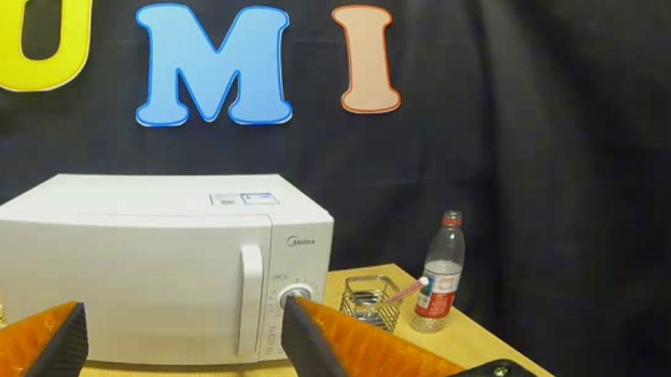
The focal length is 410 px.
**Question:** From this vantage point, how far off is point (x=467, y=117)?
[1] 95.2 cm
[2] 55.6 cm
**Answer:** 1

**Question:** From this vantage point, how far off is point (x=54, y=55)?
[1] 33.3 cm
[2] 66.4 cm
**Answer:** 2

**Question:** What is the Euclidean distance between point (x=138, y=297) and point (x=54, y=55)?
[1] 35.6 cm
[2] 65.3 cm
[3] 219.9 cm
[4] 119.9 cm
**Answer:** 2

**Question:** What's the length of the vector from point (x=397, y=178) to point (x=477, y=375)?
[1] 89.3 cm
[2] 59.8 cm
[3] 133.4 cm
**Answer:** 1

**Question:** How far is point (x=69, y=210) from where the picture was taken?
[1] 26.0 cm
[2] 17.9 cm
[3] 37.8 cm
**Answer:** 3

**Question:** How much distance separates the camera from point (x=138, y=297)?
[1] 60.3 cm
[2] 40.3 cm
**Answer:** 2

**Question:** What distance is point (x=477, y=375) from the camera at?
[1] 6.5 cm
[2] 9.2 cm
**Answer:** 2

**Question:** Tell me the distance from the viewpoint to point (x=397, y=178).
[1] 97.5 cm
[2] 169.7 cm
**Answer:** 1

